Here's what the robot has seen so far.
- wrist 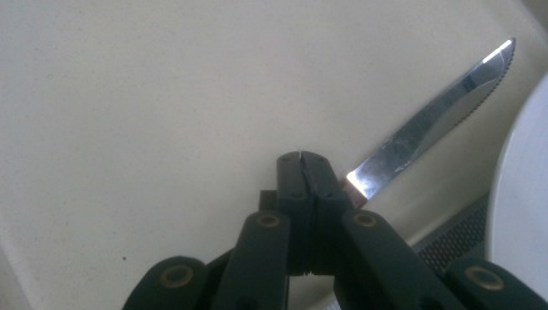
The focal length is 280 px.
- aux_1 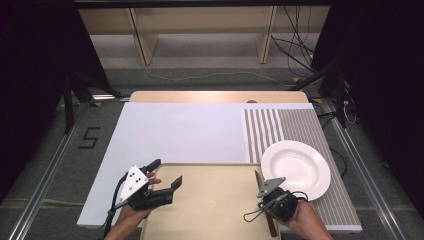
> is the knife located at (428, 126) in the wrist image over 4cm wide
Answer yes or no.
no
